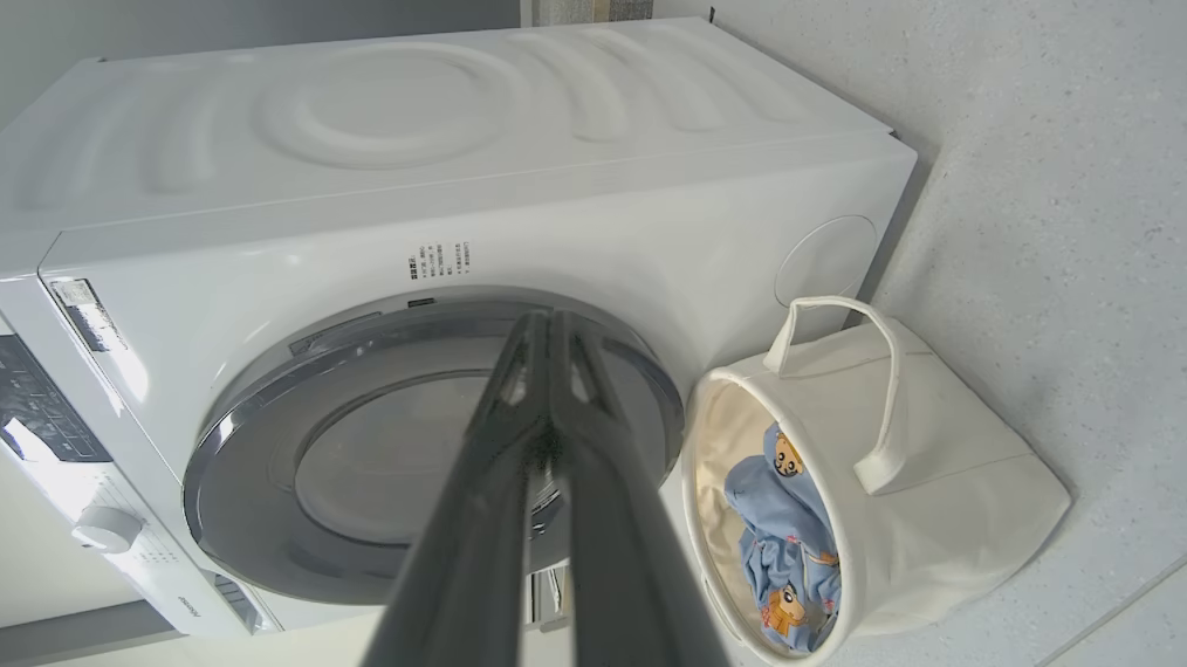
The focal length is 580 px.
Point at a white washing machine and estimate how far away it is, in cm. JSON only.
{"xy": [207, 284], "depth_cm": 43.3}
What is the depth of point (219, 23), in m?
1.061
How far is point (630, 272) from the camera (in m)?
0.521
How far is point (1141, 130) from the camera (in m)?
0.383
